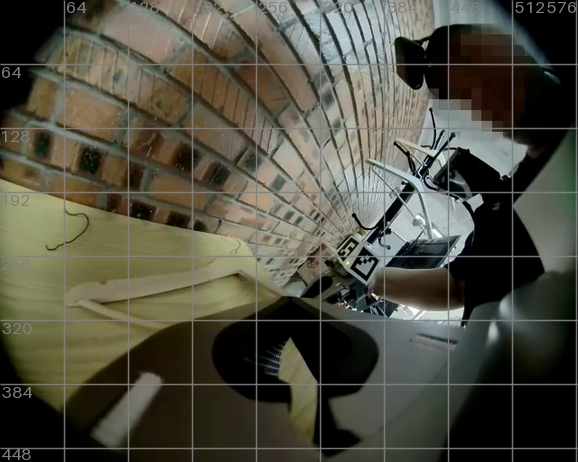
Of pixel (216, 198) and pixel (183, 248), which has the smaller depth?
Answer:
Pixel (183, 248)
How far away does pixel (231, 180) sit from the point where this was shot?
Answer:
Around 0.260 m
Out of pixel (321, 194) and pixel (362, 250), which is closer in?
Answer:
Pixel (362, 250)
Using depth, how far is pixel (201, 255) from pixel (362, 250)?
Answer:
Around 0.307 m
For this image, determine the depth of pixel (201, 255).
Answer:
Around 0.241 m
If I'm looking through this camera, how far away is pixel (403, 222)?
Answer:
Around 3.353 m
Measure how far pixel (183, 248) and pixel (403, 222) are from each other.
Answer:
Around 4.815 m
